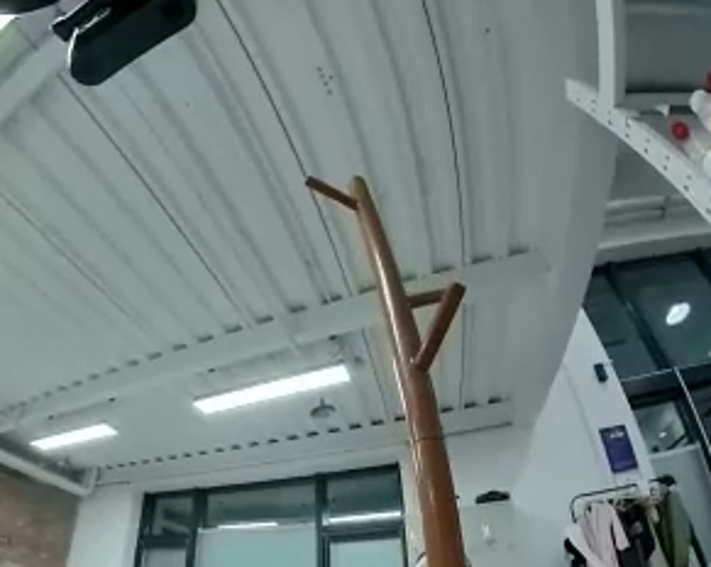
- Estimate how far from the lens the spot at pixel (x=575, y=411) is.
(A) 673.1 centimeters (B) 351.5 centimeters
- B
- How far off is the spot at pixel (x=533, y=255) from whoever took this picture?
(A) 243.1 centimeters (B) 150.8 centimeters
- A
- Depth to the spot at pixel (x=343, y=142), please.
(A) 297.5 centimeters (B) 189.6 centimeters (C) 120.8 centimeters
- B
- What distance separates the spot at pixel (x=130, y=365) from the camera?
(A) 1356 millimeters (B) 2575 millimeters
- B
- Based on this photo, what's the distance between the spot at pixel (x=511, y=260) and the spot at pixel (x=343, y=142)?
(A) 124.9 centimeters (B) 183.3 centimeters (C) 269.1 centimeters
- A
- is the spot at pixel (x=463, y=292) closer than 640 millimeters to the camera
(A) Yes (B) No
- A
